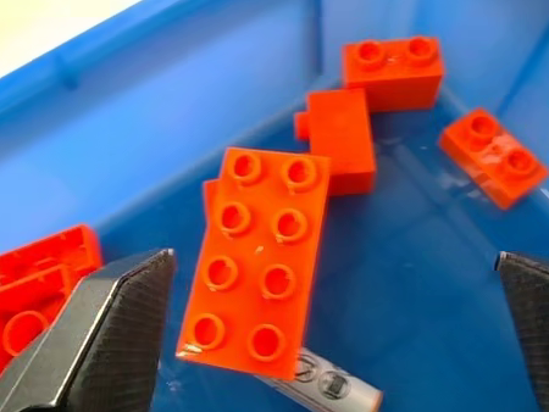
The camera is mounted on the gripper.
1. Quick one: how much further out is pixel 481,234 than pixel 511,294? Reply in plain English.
Pixel 481,234 is 5 cm farther back.
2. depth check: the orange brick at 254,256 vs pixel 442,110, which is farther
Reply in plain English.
Pixel 442,110 is deeper.
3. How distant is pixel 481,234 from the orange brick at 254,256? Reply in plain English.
About 7 cm.
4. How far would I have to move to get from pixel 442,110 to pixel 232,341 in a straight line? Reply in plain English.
They're about 11 cm apart.
